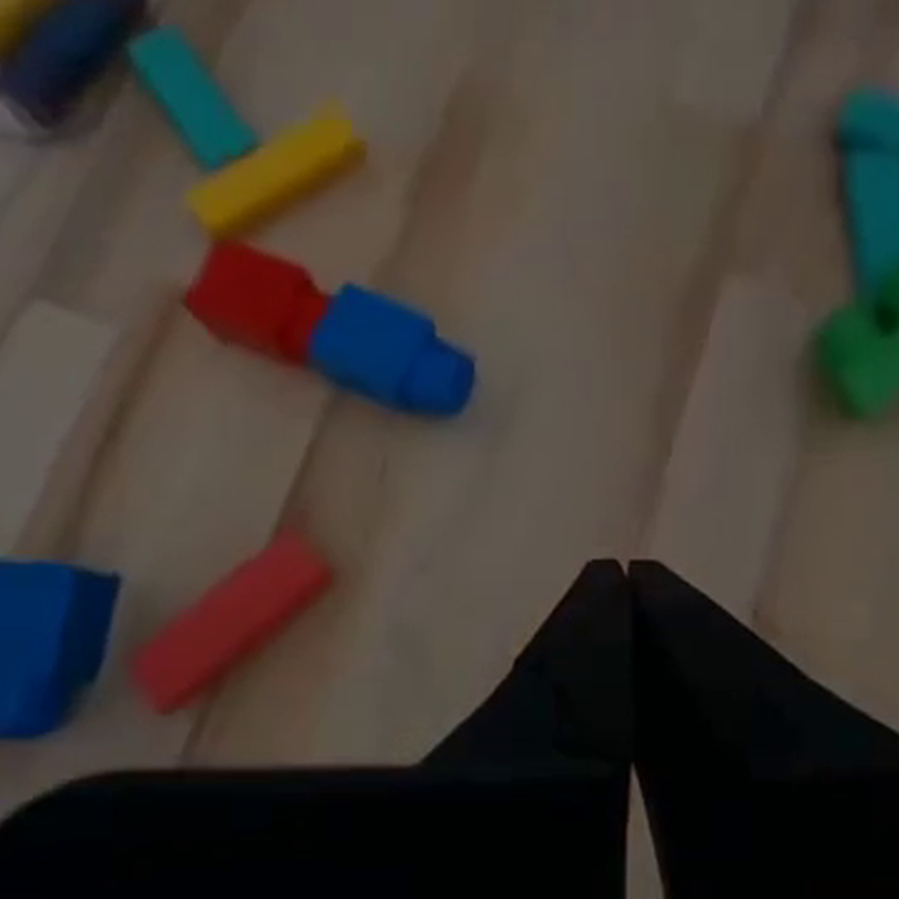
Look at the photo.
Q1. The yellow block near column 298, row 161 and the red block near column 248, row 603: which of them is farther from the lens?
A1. the yellow block

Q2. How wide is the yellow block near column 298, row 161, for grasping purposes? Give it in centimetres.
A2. about 2.4 cm

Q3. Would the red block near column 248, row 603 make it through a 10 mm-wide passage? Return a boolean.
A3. false

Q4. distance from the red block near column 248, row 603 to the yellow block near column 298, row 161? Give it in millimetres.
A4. about 183 mm

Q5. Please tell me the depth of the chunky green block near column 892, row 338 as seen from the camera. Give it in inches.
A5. about 12.1 in

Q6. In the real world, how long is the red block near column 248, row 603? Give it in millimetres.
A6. about 75 mm

